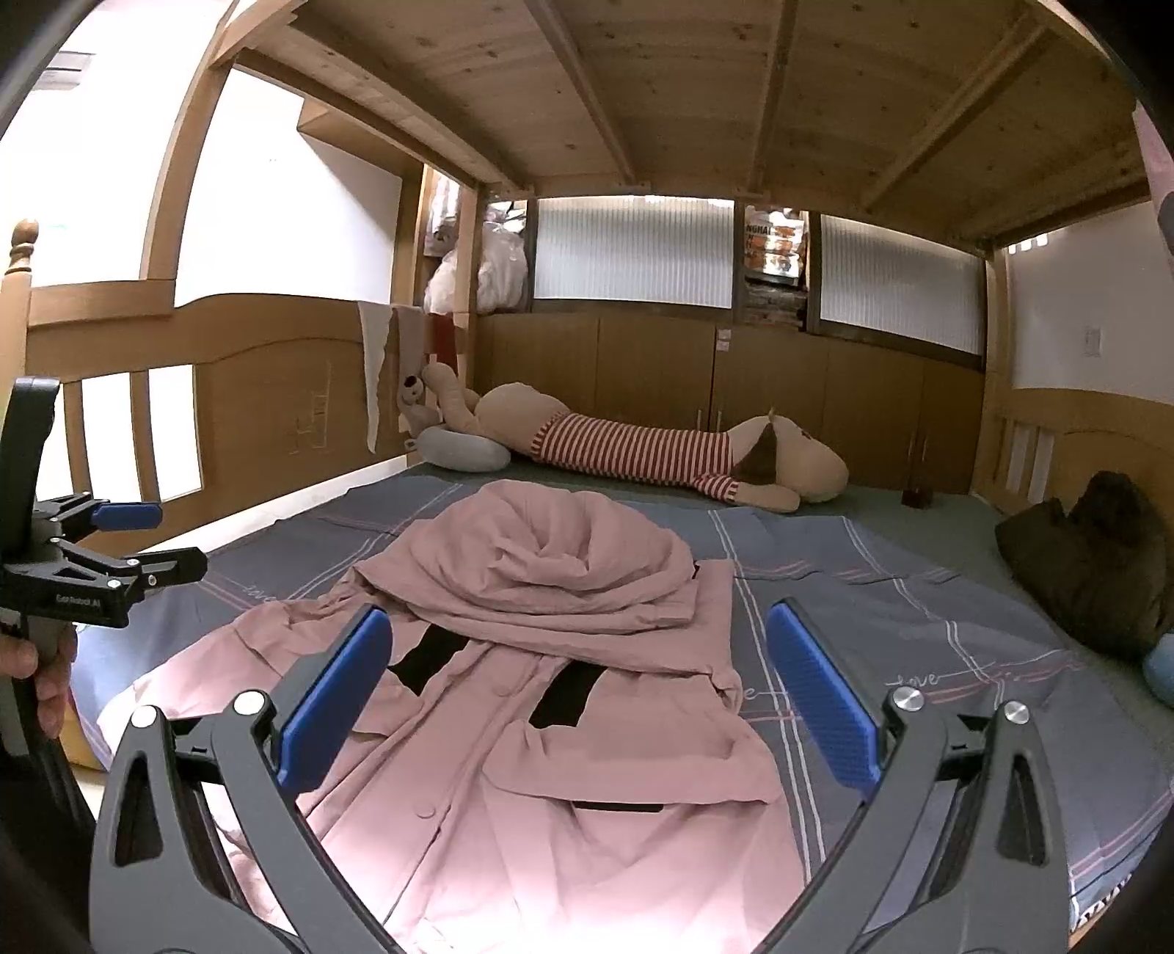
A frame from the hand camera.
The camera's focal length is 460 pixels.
[request] narrower than 70 millimetres, the red-striped shirt at column 572, row 442?
[reply] No.
[request] What's the span of the red-striped shirt at column 572, row 442 along its longest direction? Roughly is fine. Answer in a sentence.
[reply] My estimate is 516 millimetres.
[request] Figure out whether the red-striped shirt at column 572, row 442 or the large pink hooded garment at column 467, row 823 is nearer the camera. Answer in a sentence.
[reply] Pretty sure it's the large pink hooded garment.
